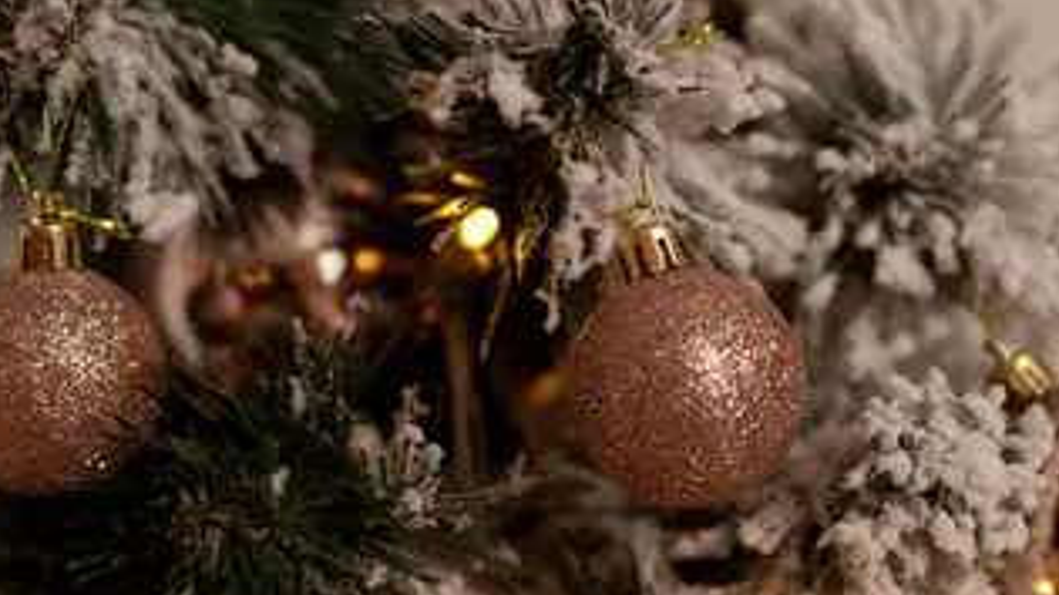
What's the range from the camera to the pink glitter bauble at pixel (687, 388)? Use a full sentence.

As far as I can tell, the pink glitter bauble at pixel (687, 388) is 56.4 centimetres from the camera.

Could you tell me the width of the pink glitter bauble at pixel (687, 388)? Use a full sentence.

The pink glitter bauble at pixel (687, 388) is roughly 5.5 centimetres across.

